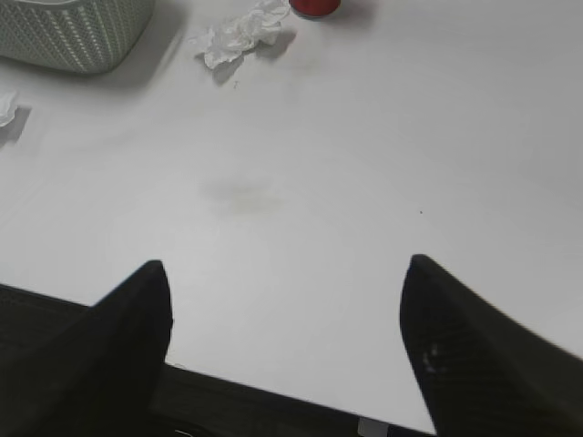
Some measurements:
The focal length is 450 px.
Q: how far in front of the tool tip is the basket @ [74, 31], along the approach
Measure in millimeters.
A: About 277 mm
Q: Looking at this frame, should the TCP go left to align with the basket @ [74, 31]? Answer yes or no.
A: Yes
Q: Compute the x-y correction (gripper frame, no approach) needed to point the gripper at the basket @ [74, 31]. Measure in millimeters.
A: Left by 160 mm, up by 49 mm
